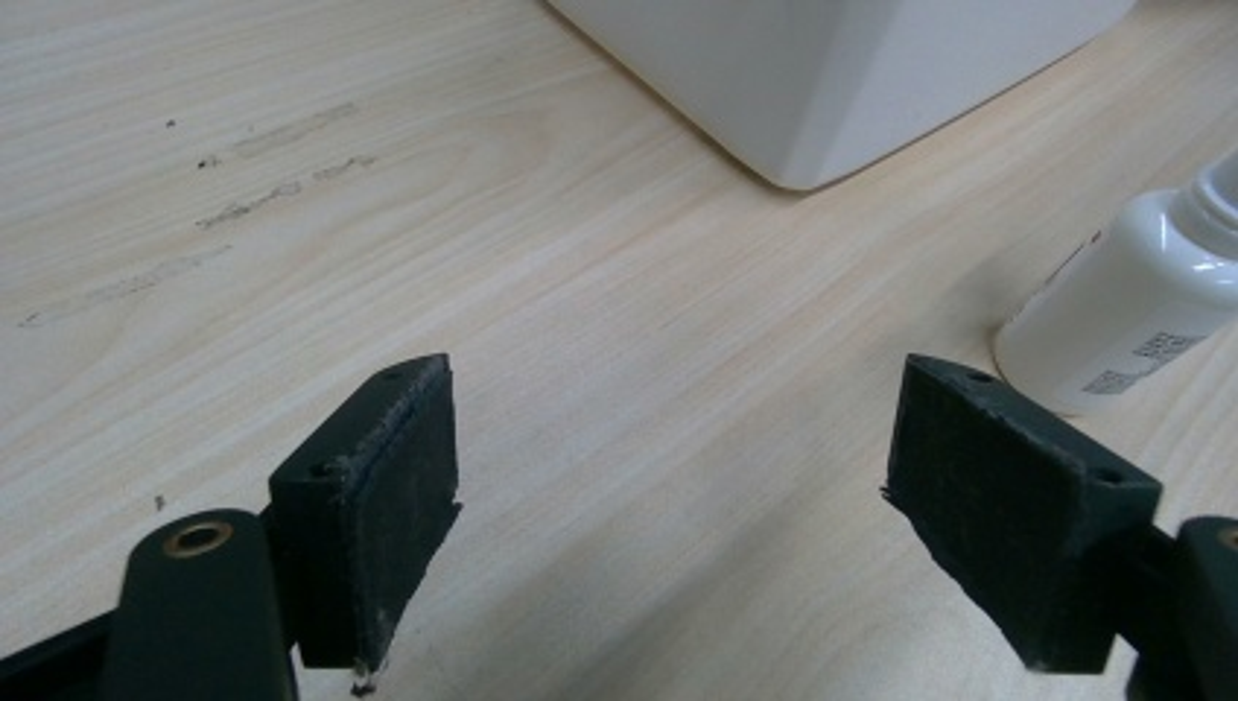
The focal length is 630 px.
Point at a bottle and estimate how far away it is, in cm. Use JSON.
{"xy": [1140, 308], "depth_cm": 13.1}
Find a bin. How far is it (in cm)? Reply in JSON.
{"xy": [833, 74], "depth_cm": 15.9}
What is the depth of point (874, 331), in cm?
17.4
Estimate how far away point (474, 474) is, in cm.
14.1
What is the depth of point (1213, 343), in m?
0.183
